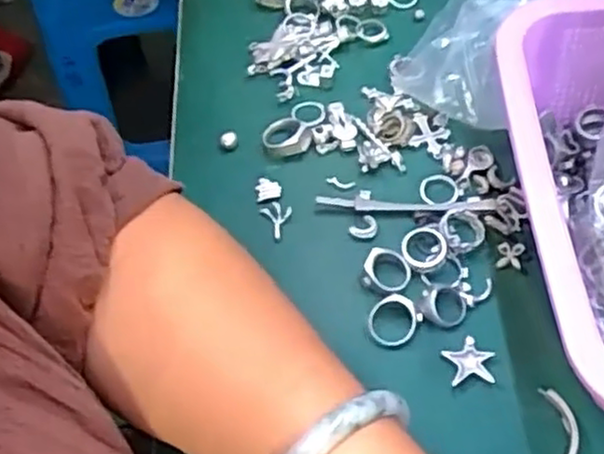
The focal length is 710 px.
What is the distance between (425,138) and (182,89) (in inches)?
6.32

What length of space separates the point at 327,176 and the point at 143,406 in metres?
0.169

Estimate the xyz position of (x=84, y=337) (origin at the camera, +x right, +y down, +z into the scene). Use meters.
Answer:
(-0.087, 0.044, 0.282)

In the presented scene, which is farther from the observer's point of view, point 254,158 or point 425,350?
point 254,158

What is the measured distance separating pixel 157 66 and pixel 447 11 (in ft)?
2.828

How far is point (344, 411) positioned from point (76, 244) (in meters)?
0.118

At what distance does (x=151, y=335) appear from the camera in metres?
0.283

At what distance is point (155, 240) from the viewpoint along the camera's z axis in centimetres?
30.2

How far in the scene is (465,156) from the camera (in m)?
0.400

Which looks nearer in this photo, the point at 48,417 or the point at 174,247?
the point at 48,417

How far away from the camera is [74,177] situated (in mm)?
278

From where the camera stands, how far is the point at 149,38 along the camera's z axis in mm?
1155

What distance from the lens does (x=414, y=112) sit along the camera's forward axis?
0.418 m

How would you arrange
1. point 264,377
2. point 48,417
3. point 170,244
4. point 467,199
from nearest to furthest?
point 48,417
point 264,377
point 170,244
point 467,199

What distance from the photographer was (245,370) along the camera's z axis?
272 mm

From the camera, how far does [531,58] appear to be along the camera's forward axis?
36.4 cm

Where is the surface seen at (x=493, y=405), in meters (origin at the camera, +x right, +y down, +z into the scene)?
(0.089, 0.083, 0.327)

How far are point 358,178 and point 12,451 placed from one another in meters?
0.241

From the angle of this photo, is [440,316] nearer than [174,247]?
No

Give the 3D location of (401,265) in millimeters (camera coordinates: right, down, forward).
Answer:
(51, 20, 362)

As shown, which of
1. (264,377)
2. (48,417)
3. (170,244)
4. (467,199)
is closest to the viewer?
(48,417)

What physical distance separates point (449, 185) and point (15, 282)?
23.7 cm

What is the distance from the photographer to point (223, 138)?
16.21 inches
